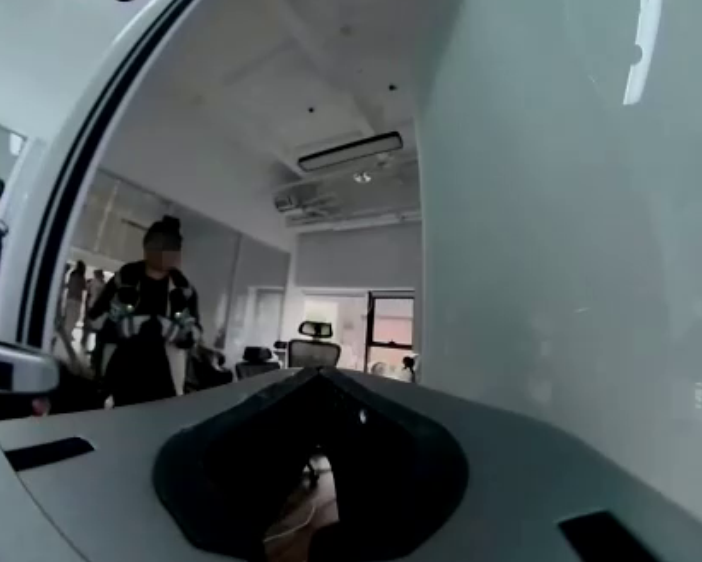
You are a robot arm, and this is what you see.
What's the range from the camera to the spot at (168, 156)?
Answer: Roughly 2.397 m.
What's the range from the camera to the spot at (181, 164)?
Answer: Roughly 2.574 m.
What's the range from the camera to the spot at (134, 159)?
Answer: Roughly 2.038 m.
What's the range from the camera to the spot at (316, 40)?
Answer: Roughly 1.741 m.
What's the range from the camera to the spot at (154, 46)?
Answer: Roughly 0.247 m.
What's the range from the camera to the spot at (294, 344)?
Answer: Roughly 2.486 m.
